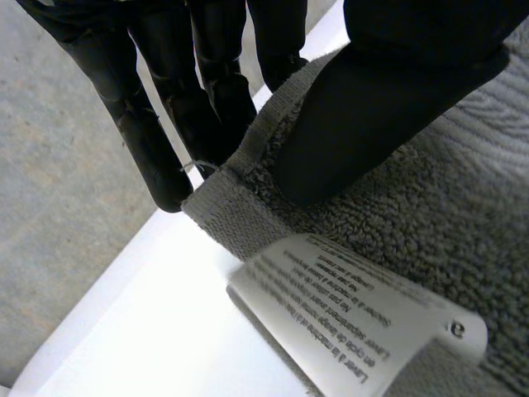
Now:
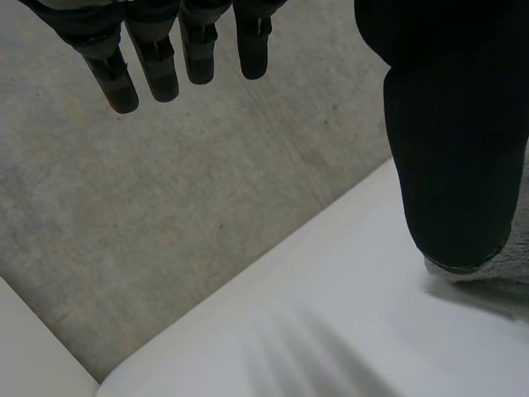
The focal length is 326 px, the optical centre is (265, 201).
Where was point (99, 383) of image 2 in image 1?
[9, 387]
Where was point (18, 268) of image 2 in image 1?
out of view
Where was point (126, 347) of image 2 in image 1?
[36, 332]
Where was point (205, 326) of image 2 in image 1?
[129, 270]
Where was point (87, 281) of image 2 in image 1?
out of view
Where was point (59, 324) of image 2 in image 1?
out of view
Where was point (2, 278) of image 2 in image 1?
out of view
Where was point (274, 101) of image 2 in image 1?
out of view
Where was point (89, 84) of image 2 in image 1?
out of view
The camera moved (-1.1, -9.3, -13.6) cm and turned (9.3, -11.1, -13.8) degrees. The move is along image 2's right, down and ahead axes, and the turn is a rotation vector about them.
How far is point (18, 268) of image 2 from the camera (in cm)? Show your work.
In image 1: out of view, so can't triangulate
Depth by eye: about 57.7 cm
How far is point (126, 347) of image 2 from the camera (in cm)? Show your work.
In image 1: (36, 332)
Lens distortion: small
Without the rotation = (36, 332) rotated by (-9.3, 11.1, 13.8) degrees = (81, 328)
Shift in x = 81 - 126 = -45 px
Pixels from centre = 81 - 265 = -184 px
Depth = (focal length * move right - pixels from centre * move ahead) / shift = (326 * (-1.1) - (-184) * (-13.6)) / (-45) = (-358.6 - 2502.4) / (-45) = -2861 / (-45) = 63.6 cm
